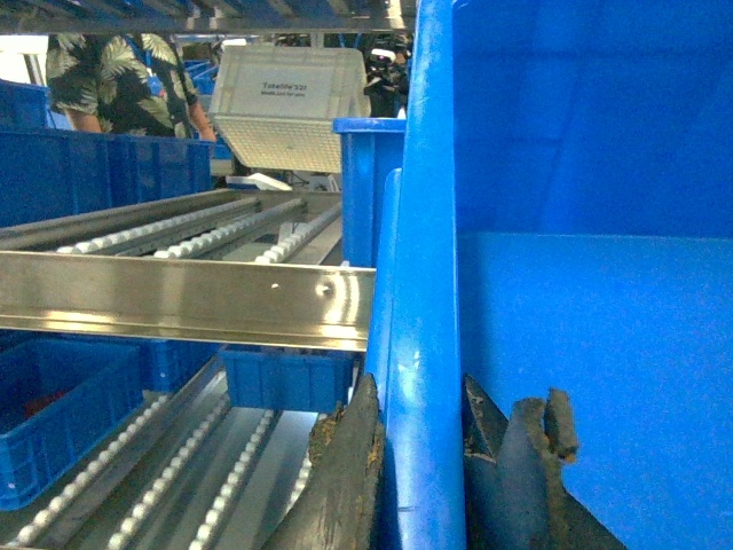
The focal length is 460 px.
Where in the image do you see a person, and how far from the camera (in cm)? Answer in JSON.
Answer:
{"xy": [110, 80], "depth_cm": 178.5}

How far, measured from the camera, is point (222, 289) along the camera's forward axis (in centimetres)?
53.5

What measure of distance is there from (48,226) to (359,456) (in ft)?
2.917

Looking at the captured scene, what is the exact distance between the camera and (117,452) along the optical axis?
42.36 inches

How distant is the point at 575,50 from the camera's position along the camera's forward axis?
0.205 m

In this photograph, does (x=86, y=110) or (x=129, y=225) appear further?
(x=86, y=110)

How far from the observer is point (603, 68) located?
21.4cm

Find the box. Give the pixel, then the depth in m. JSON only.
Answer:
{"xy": [597, 344], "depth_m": 0.265}

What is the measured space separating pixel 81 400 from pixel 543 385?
114.5 centimetres

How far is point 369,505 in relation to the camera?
0.066m

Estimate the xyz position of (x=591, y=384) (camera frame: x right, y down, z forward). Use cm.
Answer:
(11.3, 5.2, 24.9)

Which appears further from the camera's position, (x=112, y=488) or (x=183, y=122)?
(x=183, y=122)

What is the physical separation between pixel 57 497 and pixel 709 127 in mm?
1163

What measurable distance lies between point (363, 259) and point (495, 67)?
37.7 cm

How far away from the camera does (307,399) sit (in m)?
1.258

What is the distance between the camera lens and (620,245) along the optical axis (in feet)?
0.980

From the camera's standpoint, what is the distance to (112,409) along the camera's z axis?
1164mm

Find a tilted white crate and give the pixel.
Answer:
(291,108)

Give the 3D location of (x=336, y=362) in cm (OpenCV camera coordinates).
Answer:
(-11.2, 19.5, 119.3)

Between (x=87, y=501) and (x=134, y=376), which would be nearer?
(x=87, y=501)
